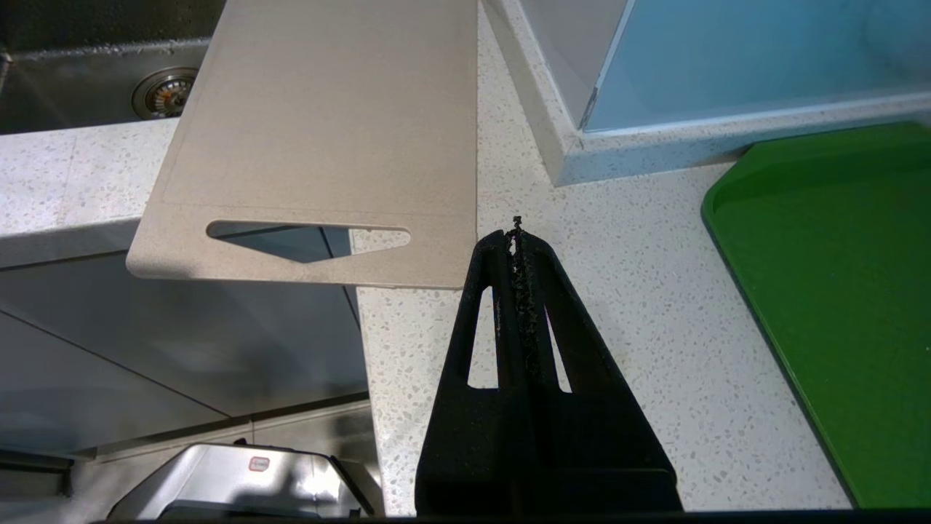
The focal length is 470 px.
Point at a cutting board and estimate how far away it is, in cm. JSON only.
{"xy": [324, 140], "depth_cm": 40.4}
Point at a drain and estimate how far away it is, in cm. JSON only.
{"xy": [163, 92], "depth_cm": 68.8}
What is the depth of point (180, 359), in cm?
62.6
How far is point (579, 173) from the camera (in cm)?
40.5
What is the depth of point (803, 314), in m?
0.376
